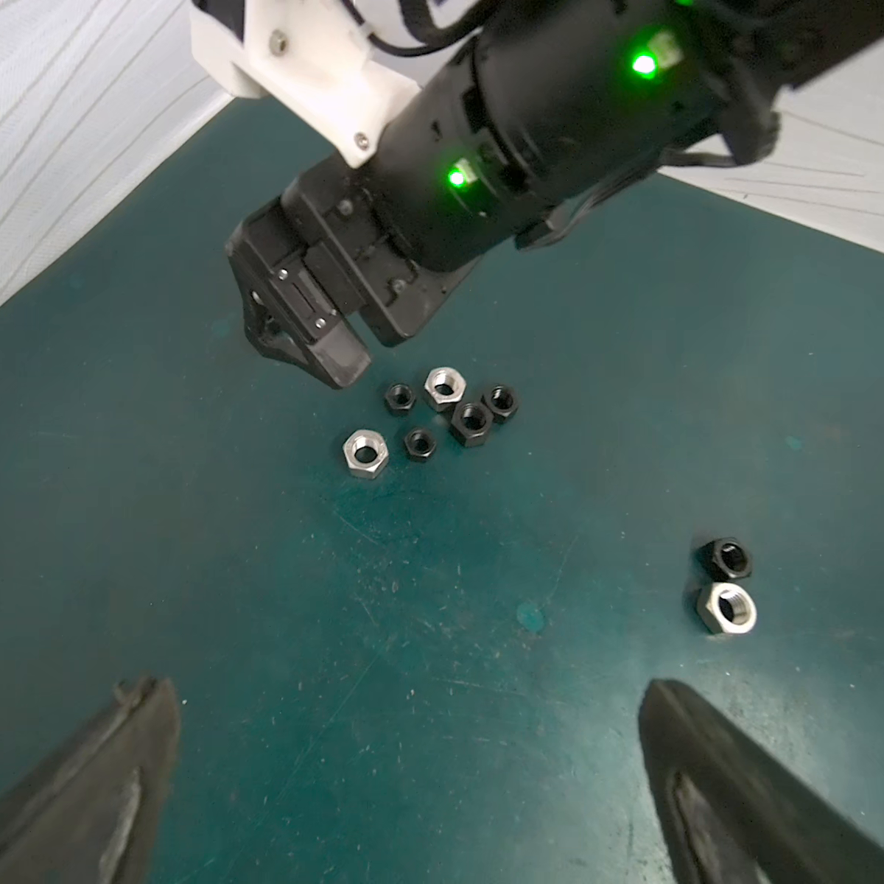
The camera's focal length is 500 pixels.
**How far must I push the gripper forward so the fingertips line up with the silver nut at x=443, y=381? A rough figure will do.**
23 centimeters.

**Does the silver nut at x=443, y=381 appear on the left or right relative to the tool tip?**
Right.

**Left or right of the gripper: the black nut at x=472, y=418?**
Right.

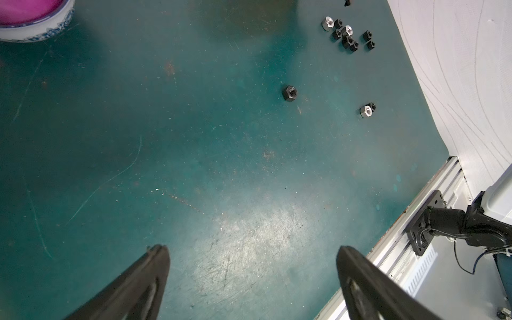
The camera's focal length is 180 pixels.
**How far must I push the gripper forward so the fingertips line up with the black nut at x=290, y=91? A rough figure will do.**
28 centimeters.

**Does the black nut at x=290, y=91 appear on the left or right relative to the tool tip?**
Right.

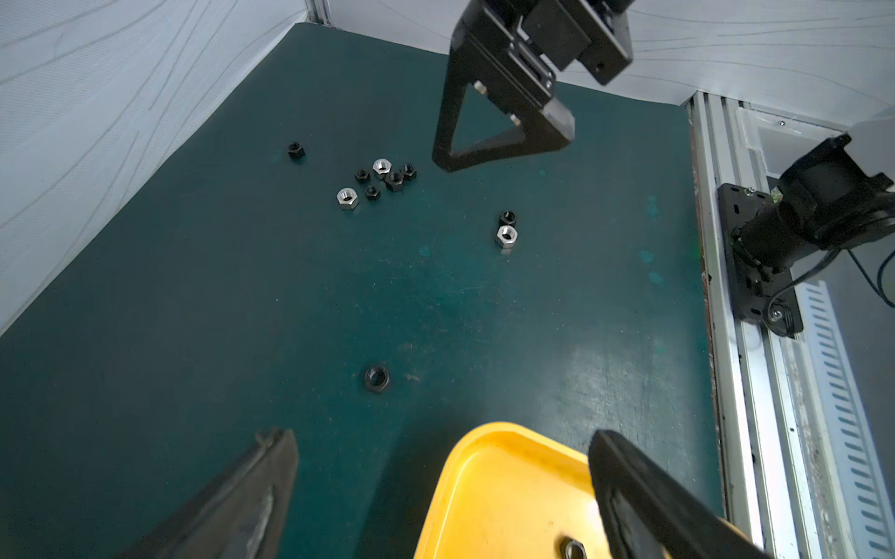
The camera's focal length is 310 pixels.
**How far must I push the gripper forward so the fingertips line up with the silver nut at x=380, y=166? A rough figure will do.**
38 centimeters.

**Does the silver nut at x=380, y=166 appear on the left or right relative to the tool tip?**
Left.

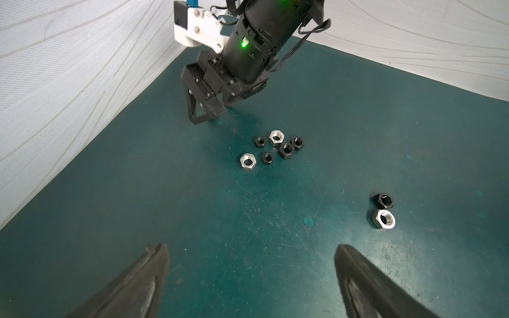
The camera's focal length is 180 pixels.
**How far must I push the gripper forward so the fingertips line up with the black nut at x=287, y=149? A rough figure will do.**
21 centimeters.

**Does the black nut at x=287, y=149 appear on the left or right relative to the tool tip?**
Right.

